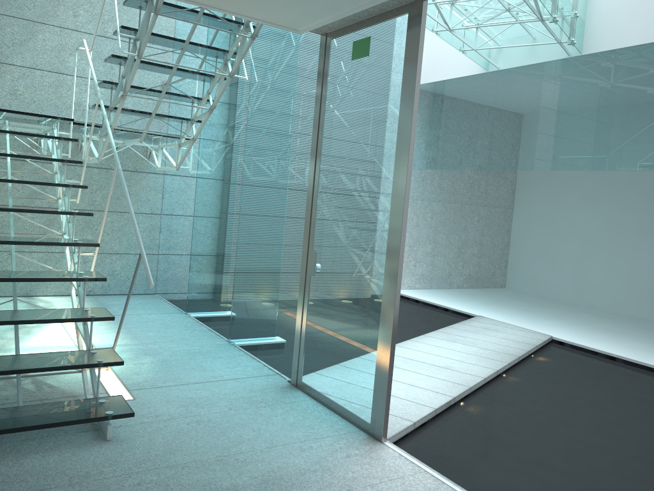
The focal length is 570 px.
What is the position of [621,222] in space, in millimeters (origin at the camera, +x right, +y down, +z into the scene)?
(3752, -47, 7206)

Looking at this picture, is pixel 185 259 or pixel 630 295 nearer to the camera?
pixel 185 259

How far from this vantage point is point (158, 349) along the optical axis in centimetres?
381

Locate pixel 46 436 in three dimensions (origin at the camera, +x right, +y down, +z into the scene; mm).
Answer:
(-1184, 892, 2394)

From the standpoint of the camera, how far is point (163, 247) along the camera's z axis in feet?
18.3

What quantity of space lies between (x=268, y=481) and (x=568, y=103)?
458cm

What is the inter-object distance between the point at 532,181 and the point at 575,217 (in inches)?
34.9

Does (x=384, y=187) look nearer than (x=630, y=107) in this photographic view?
Yes

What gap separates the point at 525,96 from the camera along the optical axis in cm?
577

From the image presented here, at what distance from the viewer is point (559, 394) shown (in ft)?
12.4

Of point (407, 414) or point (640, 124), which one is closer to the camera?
point (407, 414)

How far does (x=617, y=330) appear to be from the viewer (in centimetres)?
595

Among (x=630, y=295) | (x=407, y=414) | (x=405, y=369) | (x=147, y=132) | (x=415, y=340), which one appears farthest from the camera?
(x=630, y=295)

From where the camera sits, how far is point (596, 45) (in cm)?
514

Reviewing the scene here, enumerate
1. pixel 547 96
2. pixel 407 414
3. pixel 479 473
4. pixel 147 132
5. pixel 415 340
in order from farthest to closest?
1. pixel 547 96
2. pixel 415 340
3. pixel 147 132
4. pixel 407 414
5. pixel 479 473

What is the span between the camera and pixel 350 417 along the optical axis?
285 cm

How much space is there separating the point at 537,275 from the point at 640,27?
164 inches

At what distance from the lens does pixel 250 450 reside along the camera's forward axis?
7.99 ft

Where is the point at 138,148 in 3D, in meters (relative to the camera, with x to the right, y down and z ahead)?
(-1.84, -0.76, 5.50)

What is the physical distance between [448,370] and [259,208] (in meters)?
1.71

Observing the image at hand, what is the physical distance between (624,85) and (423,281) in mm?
3669

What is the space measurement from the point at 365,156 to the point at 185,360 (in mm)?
1804

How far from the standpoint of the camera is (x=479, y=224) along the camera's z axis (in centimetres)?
824
